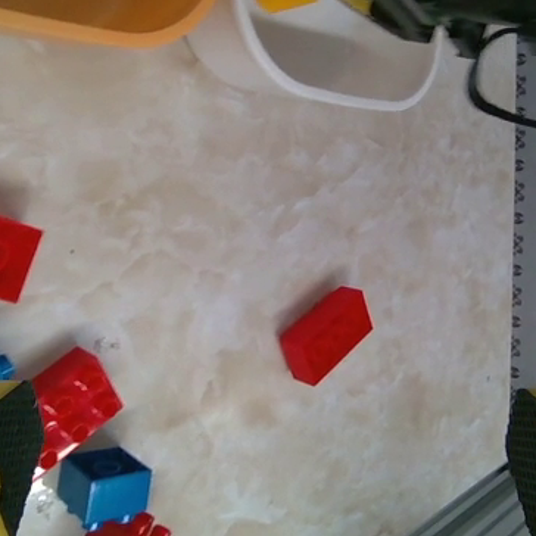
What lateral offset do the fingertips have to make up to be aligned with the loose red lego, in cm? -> right by 3.1cm
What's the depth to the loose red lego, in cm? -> about 36.0cm
